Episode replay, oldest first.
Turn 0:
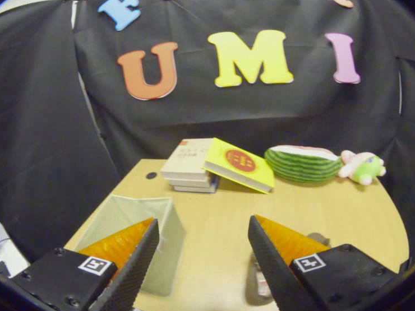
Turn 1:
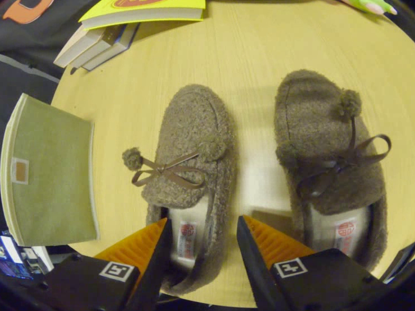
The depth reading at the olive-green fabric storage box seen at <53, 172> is 0.221 m.
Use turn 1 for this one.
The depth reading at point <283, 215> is 0.162 m.
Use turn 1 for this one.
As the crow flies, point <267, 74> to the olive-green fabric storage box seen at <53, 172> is 0.360 m.
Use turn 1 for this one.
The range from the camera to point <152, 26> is 0.340 m.
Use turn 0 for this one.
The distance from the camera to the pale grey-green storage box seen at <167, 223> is 0.362 m.
